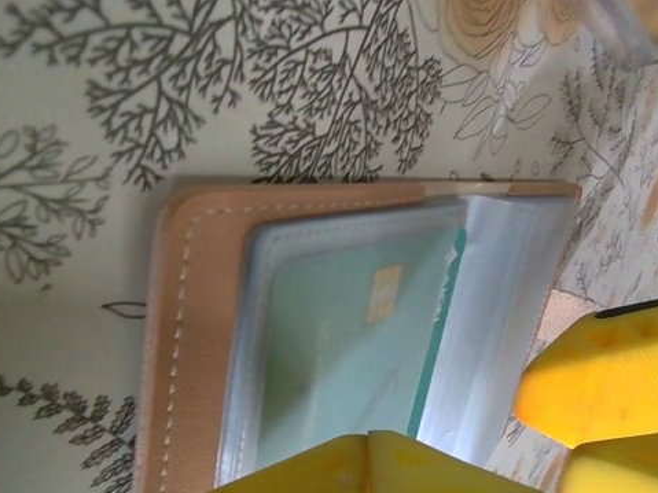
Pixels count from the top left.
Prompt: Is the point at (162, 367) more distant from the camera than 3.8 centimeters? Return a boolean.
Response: True

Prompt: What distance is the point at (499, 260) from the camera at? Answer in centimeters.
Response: Around 14.9 centimeters

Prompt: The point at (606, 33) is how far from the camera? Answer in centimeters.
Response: Around 16.0 centimeters

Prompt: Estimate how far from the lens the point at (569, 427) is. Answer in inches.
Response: Around 5.4 inches

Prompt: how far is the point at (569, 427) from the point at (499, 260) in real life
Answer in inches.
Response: Around 1.9 inches

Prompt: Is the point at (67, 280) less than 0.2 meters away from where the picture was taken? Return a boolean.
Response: True

